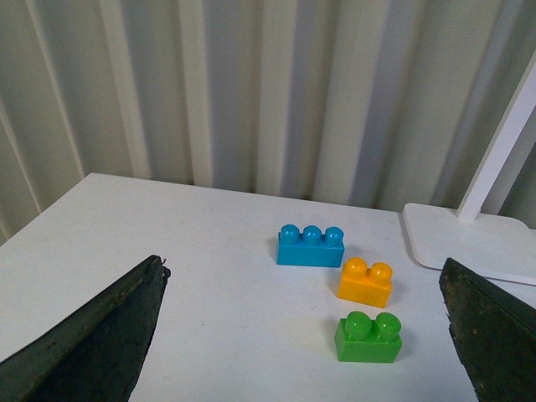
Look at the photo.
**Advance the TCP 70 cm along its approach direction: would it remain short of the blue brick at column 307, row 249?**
no

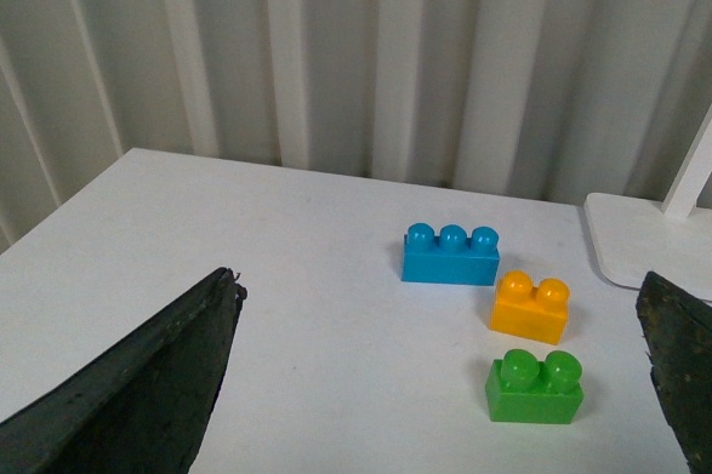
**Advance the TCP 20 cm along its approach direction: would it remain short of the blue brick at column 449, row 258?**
yes

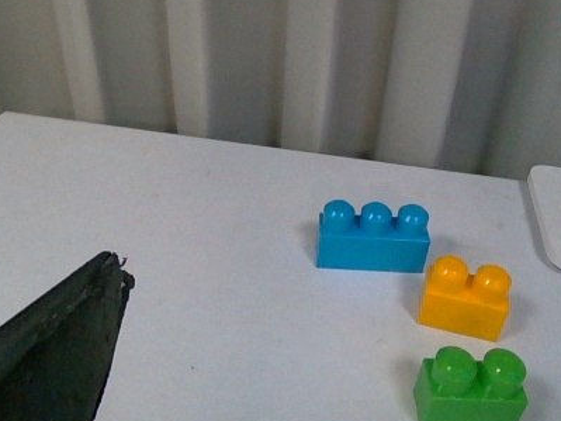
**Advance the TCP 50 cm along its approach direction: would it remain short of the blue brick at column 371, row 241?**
no

